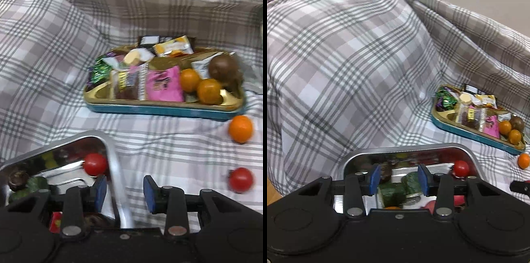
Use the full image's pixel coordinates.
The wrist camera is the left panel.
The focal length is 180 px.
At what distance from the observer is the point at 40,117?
32.1 centimetres

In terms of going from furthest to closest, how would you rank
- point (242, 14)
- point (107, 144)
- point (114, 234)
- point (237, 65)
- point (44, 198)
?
1. point (242, 14)
2. point (237, 65)
3. point (107, 144)
4. point (44, 198)
5. point (114, 234)

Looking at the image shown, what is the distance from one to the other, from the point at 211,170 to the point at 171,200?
0.169 meters

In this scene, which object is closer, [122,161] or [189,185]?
[189,185]

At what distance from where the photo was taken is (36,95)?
31.0cm

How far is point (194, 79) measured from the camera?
0.834ft

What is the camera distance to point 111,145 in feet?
0.791

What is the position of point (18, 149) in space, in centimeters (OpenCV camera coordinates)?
(-21.9, 3.4, 29.8)

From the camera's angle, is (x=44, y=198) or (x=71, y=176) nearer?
(x=44, y=198)

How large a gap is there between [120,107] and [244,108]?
211 mm

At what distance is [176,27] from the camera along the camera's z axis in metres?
0.372

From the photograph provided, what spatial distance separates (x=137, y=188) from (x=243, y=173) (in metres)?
0.138

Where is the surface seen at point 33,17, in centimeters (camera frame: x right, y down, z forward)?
(-21.6, -25.7, 29.6)

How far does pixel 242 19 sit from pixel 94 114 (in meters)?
0.406

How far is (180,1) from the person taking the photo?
28.0 centimetres

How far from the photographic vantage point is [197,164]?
0.763 ft

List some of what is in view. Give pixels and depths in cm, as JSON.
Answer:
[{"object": "dark round fruit", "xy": [18, 180], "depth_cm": 24.8}, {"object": "brown kiwi", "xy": [223, 67], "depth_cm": 25.9}, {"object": "cherry tomato", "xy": [95, 164], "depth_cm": 23.5}, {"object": "steel tray", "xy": [114, 160], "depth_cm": 22.5}]

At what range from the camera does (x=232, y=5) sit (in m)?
0.249
